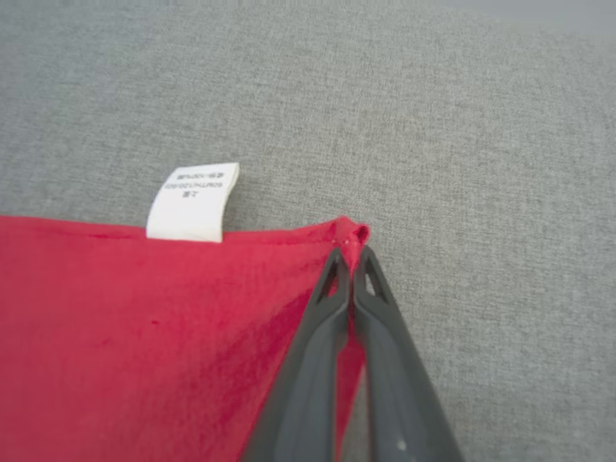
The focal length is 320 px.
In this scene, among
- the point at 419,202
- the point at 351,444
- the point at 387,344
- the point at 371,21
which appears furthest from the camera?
the point at 371,21

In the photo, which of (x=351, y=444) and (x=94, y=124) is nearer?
(x=351, y=444)

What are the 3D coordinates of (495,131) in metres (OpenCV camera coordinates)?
(0.090, -0.048, 0.145)

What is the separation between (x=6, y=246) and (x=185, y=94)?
0.09 metres

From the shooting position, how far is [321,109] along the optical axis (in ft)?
0.49

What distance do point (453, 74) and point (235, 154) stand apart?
11.8 centimetres

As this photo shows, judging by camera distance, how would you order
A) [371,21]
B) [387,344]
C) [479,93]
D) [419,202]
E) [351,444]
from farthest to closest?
[371,21] → [479,93] → [419,202] → [351,444] → [387,344]

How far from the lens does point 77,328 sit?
0.11 meters

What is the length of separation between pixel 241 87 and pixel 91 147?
0.07 meters

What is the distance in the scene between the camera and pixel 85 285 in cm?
11.9

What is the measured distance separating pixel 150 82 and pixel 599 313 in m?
0.22

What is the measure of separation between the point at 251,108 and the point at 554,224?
14.5 centimetres

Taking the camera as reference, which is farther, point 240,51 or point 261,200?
point 240,51

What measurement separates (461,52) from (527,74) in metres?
0.04

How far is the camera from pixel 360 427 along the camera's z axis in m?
0.10

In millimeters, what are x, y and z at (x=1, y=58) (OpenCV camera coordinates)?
(-154, -87, 163)

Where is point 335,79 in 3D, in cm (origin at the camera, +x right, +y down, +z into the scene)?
(1.4, -7.5, 15.5)

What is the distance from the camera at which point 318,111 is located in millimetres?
148

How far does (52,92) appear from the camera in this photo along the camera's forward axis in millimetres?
153

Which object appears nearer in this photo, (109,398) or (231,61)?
(109,398)

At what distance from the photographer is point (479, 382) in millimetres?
109

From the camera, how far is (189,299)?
0.12 m

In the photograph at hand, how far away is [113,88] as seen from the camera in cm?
15.3
